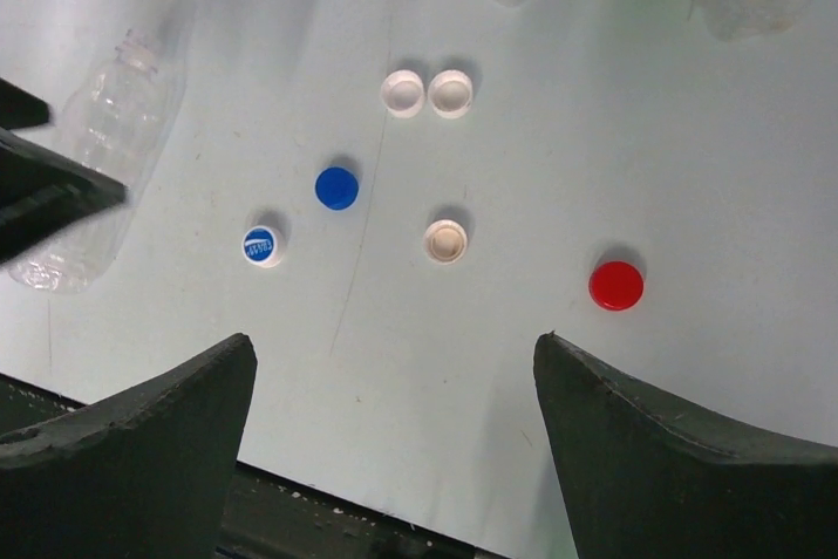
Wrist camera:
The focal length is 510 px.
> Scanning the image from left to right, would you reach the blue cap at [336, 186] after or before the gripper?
before
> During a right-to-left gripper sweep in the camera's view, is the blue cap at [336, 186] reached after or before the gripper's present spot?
after
